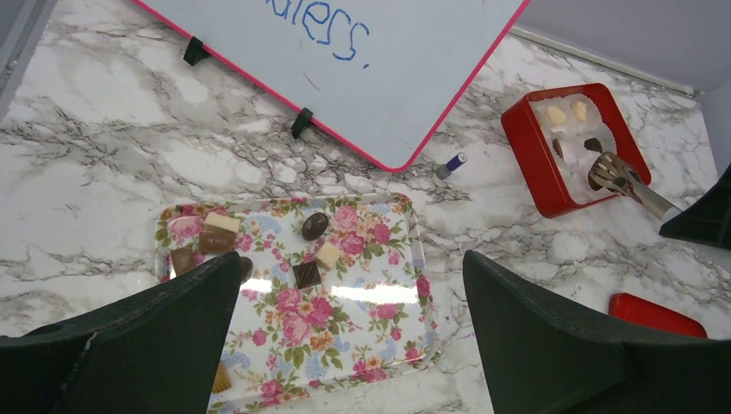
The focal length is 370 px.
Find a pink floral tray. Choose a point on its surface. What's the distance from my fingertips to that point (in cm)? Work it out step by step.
Where the fingertips would meet: at (350, 259), depth: about 14.9 cm
Pink floral tray: at (336, 335), depth: about 41.6 cm
Forward = object depth - fingertip depth = 41.6 - 14.9 = 26.7 cm
Right of the fingertips: about -2.9 cm
Down from the fingertips: about 12.0 cm
Straight-line distance = sqrt(forward^2 + right^2 + down^2) = sqrt(26.7^2 + (-2.9)^2 + 12.0^2) = 29.4 cm
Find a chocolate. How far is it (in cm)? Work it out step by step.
Position in the image: (315, 224)
Edge pixels: (303, 237), (325, 215)
Apparent size = sqrt((325 - 303)^2 + (237 - 215)^2) = 31 px
Real size: about 3.5 cm
Depth = focal length * real size / apparent size = 370 * 3.5 / 31 = 41.8 cm
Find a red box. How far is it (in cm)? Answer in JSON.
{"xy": [546, 185], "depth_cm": 53.6}
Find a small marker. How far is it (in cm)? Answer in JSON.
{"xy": [455, 163], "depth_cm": 48.4}
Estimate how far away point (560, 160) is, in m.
0.573
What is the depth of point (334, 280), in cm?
43.2
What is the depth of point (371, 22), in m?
0.402
